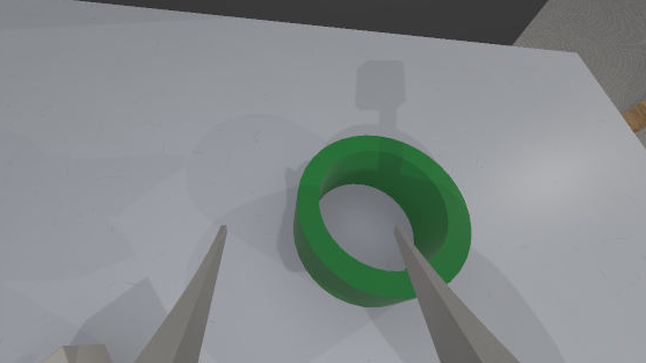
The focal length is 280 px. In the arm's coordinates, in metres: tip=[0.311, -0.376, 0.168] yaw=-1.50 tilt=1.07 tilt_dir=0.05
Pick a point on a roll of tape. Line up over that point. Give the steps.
Roll of tape: at (413, 194)
Going straight down, the gripper lands at: (300, 263)
Error right in the image ≈ 0.079 m
Error up in the image ≈ 0.043 m
Image right, in the arm's axes = (cos(yaw), sin(yaw)) = (cos(-1.50), sin(-1.50)) = (0.071, -0.997)
Image up, in the arm's axes = (-sin(yaw), cos(yaw)) = (0.997, 0.071)
Move = error right · image right + error up · image up = 0.079 · (0.071, -0.997) + 0.043 · (0.997, 0.071) = (0.048, -0.076) m
New position = tip + move = (0.311, -0.376) + (0.048, -0.076) = (0.359, -0.452) m
Length of the move = √(0.048² + (-0.076)²) = 0.090 m
Lined up to begin with (within 0.02 m)? 0.090 ≥ 0.02, so no
